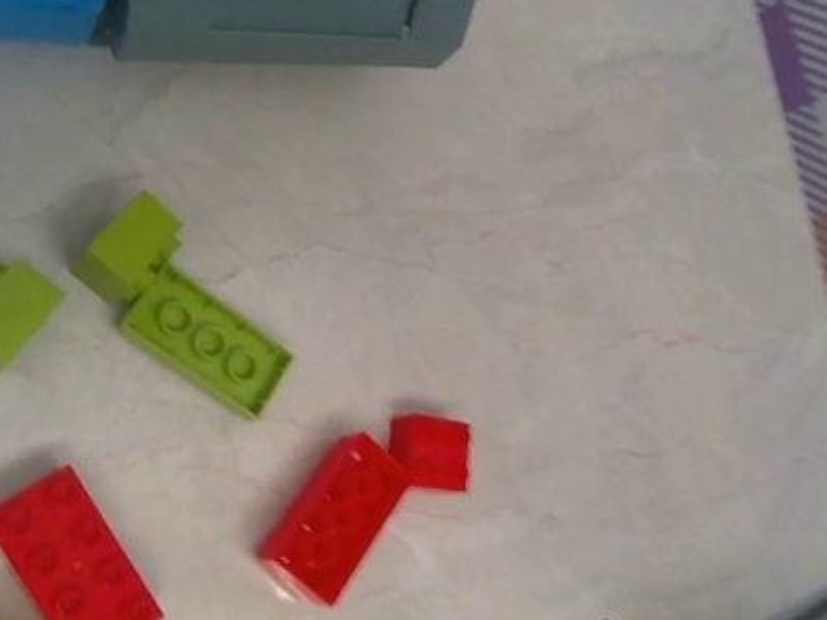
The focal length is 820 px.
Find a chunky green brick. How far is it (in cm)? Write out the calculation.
Pixel: (122, 261)
Edges: (95, 291), (168, 210)
Size in the image = √((168 - 95)² + (291 - 210)²) = 109 px
Physical size ≈ 4.0 cm
Depth = focal length × physical size / size in the image = 820 × 4.0 / 109 = 30.1 cm
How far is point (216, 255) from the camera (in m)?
0.339
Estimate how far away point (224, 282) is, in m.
0.338
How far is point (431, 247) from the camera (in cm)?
39.8
